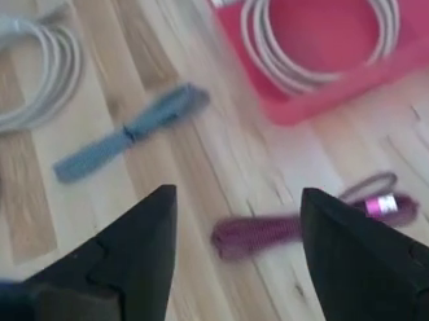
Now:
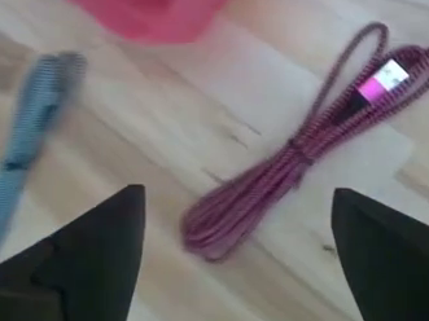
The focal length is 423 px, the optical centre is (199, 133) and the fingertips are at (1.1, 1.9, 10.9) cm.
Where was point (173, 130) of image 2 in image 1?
[241, 167]
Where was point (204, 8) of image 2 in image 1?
[303, 113]
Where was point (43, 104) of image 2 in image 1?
[171, 111]
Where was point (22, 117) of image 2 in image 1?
[154, 110]
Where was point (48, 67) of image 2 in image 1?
[187, 93]
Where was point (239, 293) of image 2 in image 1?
[226, 287]
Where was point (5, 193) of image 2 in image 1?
[110, 147]
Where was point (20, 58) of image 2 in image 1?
[171, 77]
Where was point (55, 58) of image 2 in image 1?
[193, 89]
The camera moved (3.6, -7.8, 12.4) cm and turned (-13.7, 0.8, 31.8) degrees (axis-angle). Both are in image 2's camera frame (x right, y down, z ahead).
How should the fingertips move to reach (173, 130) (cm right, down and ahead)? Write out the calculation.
Same point in image 1: (241, 167)
Lens distortion: small
With the camera's turn undone = (241, 167) rotated by (13.7, -0.8, -31.8) degrees = (220, 44)
Disparity in y = 44 − 130 = -86 px
Pixels from centre = 44 − 133 = -89 px
Depth = (focal length × move down − pixels from centre × move ahead) ÷ disparity = (423 × (-7.8) − (-89) × 12.4) ÷ (-86) = (-3299.4 − (-1103.6)) ÷ (-86) = -2195.8 ÷ (-86) = 25.5 cm
Right of the camera = (x − centre x) × depth ÷ focal length = (173 − 199) × 25.5 ÷ 423 = -1.6 cm
Down from the camera = (y − centre y) × depth ÷ focal length = (130 − 133) × 25.5 ÷ 423 = -0.2 cm
From the fingertips = (right, down, depth) − fingertips = (-1.6, -0.2, 25.5) − (1.1, 1.9, 10.9) = (-2.7, -2.1, 14.6) cm
Between the fingers? no
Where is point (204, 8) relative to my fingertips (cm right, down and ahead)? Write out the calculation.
Same point in image 1: (303, 113)
Lens distortion: small
With the camera's turn undone = (303, 113) rotated by (13.7, -0.8, -31.8) degrees = (247, -40)
Disparity in y = -40 − 8 = -48 px
Pixels from centre = -40 − 133 = -173 px
Depth = (focal length × move down − pixels from centre × move ahead) ÷ disparity = (423 × (-7.8) − (-173) × 12.4) ÷ (-48) = (-3299.4 − (-2145.2)) ÷ (-48) = -1154.2 ÷ (-48) = 24.0 cm
Right of the camera = (x − centre x) × depth ÷ focal length = (204 − 199) × 24.0 ÷ 423 = 0.3 cm
Down from the camera = (y − centre y) × depth ÷ focal length = (8 − 133) × 24.0 ÷ 423 = -7.1 cm
From the fingertips = (right, down, depth) − fingertips = (0.3, -7.1, 24.0) − (1.1, 1.9, 10.9) = (-0.8, -9.0, 13.1) cm
Between the fingers? no
